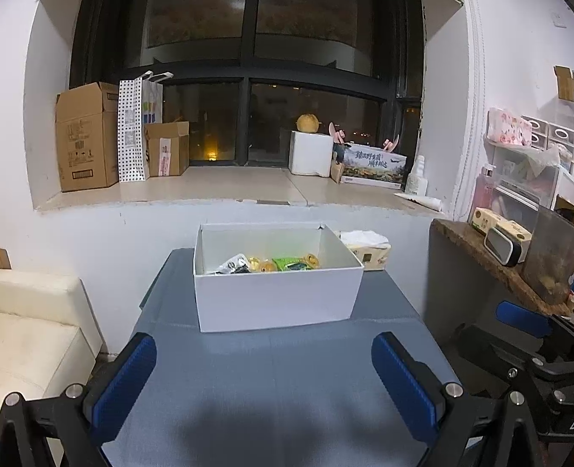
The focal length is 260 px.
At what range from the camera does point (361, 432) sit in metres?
0.267

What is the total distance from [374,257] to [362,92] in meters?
0.896

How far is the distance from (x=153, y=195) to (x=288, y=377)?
628mm

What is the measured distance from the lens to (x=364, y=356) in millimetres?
400

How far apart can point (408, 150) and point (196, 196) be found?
98.3 centimetres

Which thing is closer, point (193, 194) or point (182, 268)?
point (182, 268)

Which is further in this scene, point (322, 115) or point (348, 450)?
point (322, 115)

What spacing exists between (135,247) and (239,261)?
381mm

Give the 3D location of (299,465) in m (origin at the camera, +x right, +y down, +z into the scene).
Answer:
(0.022, 0.274, 0.222)

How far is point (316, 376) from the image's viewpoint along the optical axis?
357 mm

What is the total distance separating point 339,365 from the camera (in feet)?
1.246

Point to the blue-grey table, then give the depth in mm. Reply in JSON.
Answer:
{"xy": [271, 368], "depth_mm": 363}

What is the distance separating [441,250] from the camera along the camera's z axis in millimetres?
888

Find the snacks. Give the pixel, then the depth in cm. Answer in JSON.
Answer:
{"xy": [271, 264], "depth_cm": 59.7}

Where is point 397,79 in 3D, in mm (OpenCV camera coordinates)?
(572, -793, 1083)

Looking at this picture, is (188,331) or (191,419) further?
(188,331)

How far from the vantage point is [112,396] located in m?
0.060

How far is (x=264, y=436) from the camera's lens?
0.256 meters

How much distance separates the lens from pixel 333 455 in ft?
0.774
